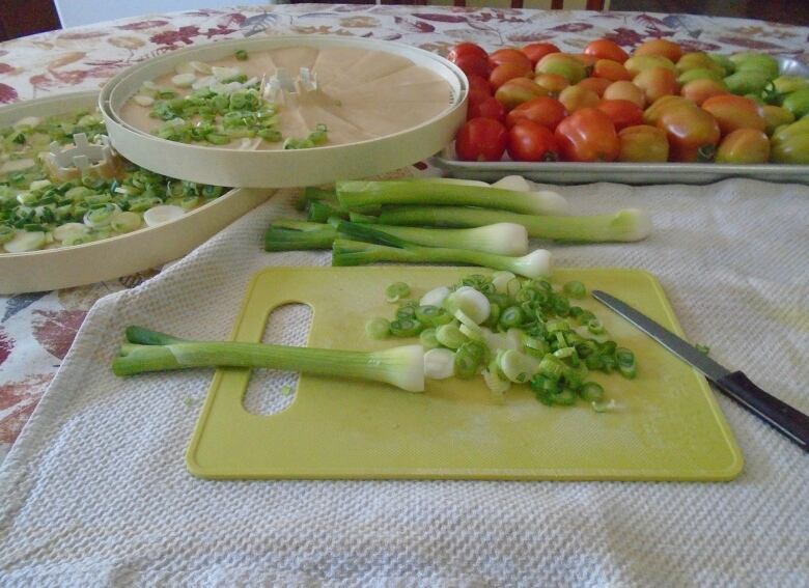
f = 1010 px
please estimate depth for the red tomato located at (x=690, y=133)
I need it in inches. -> 36.8
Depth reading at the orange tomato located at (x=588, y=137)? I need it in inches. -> 36.4
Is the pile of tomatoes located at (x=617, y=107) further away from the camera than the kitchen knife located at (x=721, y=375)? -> yes
